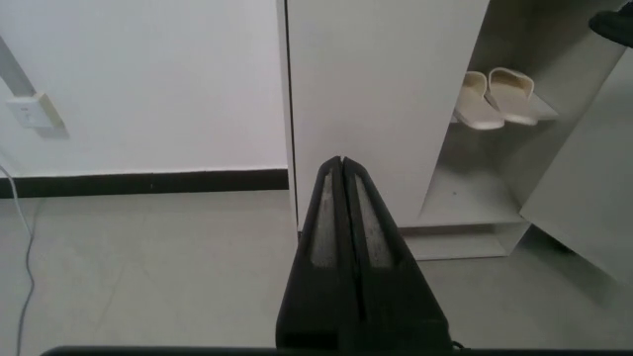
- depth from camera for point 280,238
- 81.0 centimetres
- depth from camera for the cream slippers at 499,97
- 60.0 centimetres
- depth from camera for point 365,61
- 43.0 centimetres
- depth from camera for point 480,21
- 40.5 centimetres
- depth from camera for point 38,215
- 86.0 centimetres
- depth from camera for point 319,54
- 41.6 centimetres
